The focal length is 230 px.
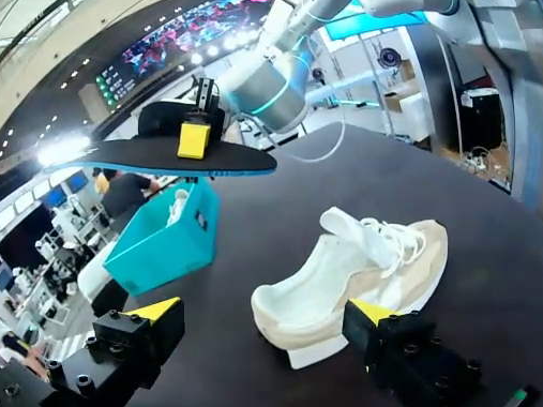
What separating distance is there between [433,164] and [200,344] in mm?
644

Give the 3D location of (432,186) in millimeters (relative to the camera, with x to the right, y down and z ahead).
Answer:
(345, -41, 398)

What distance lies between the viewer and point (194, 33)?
4.652 m

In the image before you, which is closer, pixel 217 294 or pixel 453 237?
pixel 453 237

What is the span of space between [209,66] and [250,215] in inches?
246.95

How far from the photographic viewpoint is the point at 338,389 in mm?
192

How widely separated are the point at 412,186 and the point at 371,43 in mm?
3757

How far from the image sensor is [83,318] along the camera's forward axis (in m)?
2.127

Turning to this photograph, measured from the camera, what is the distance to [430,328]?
56 mm

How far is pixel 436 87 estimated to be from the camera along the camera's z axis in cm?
135.6

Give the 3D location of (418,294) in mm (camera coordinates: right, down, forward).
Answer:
(179, 106, 216)

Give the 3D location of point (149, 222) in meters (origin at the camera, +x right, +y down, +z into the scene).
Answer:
(-0.489, 0.070, 0.814)

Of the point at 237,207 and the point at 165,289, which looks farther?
the point at 237,207

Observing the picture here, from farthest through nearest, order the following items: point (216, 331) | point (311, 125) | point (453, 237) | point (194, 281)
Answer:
point (311, 125) → point (194, 281) → point (216, 331) → point (453, 237)

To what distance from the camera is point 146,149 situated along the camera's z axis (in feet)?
0.599

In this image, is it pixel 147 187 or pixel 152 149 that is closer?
pixel 152 149

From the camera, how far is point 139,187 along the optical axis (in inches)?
69.74

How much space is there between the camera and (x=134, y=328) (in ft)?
0.188

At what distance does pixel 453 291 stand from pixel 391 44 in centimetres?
362.6

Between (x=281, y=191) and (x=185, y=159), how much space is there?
20.36 inches

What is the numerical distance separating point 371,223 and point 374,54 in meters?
3.976

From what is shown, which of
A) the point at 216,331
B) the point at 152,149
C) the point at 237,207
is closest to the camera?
the point at 152,149

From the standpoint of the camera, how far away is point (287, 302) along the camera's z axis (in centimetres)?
24.5
